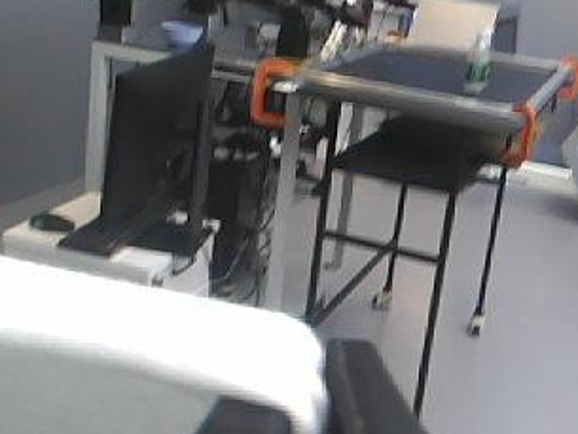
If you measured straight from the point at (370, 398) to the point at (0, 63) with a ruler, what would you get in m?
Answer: 3.515 m
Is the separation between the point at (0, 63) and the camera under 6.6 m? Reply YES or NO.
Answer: YES
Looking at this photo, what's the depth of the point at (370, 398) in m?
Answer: 0.101 m
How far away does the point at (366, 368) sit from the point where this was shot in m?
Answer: 0.109 m
